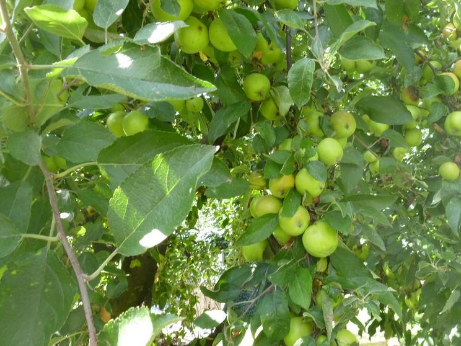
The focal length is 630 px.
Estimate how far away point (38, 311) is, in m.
0.429
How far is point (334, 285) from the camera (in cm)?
58.6
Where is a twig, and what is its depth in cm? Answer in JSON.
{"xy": [71, 259], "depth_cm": 39.7}
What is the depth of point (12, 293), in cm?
43.1
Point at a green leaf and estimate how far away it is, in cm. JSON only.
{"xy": [136, 74], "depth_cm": 37.3}
